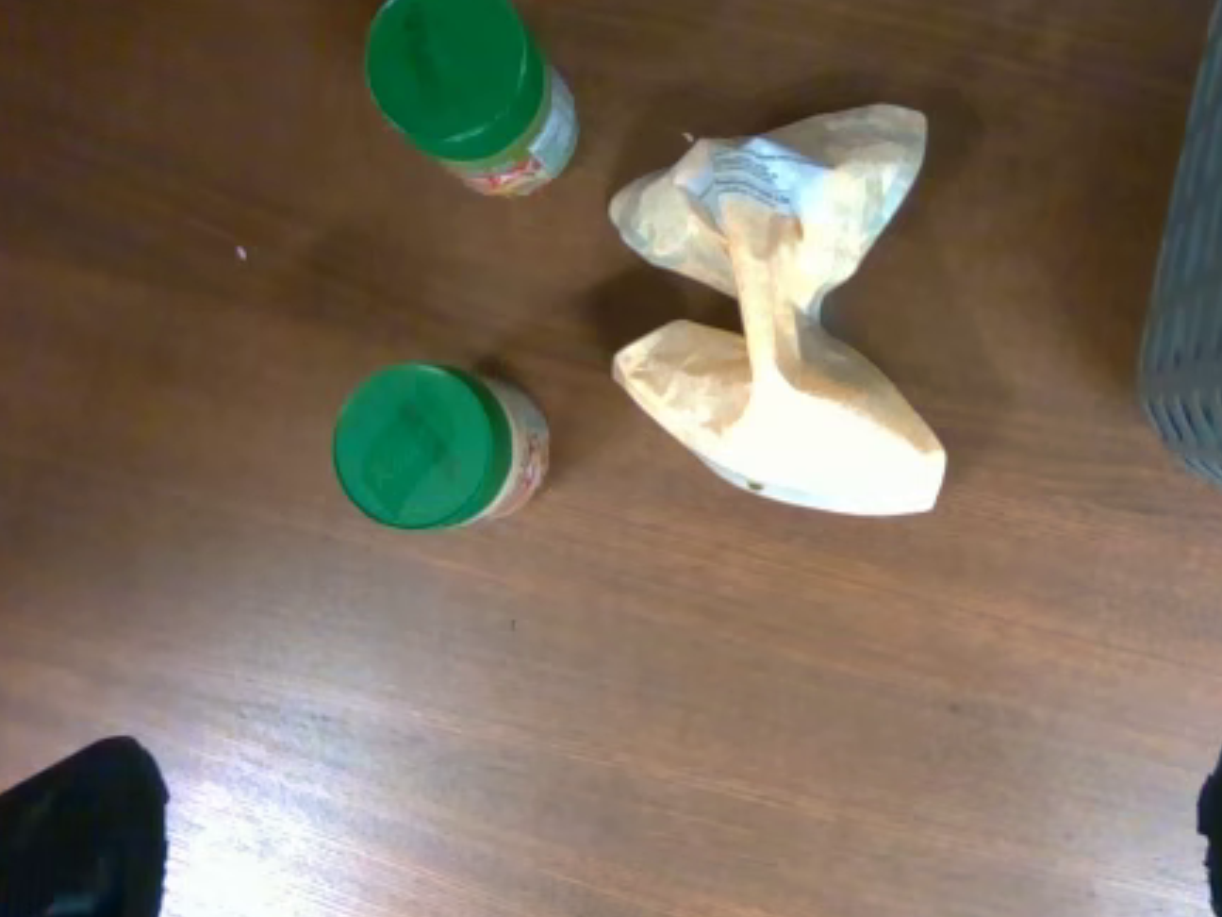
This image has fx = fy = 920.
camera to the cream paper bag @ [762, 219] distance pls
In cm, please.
36.3
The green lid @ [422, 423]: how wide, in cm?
6.8
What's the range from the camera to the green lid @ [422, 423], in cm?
35.4
